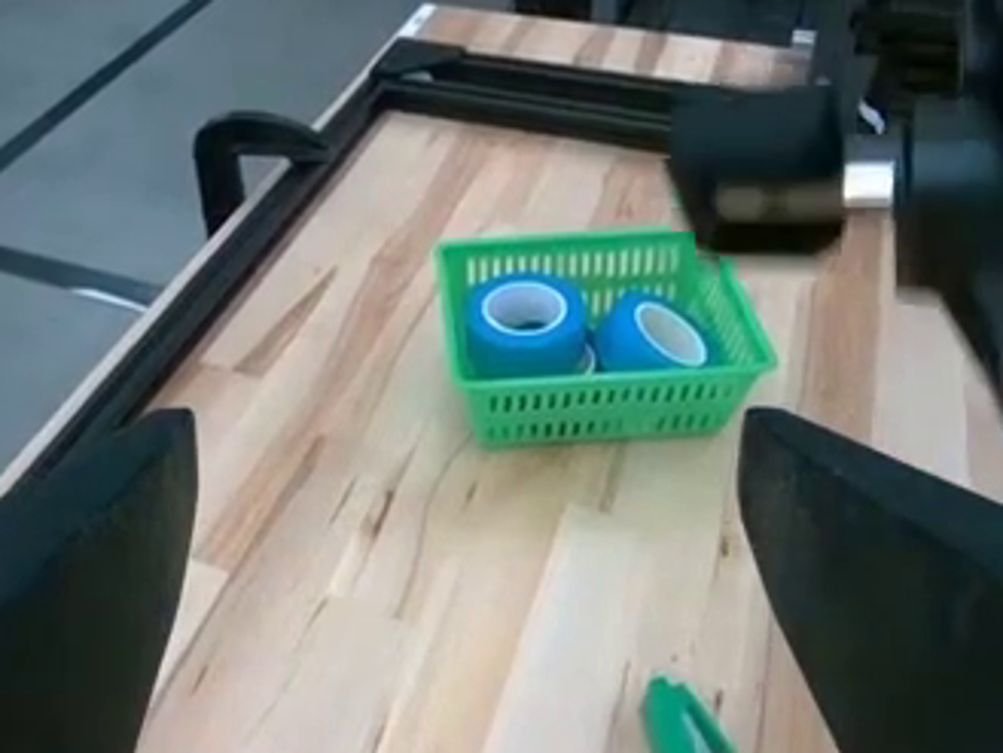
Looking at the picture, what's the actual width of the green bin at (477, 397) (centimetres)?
Around 15.3 centimetres across.
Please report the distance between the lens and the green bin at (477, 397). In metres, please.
Close to 0.465 metres.
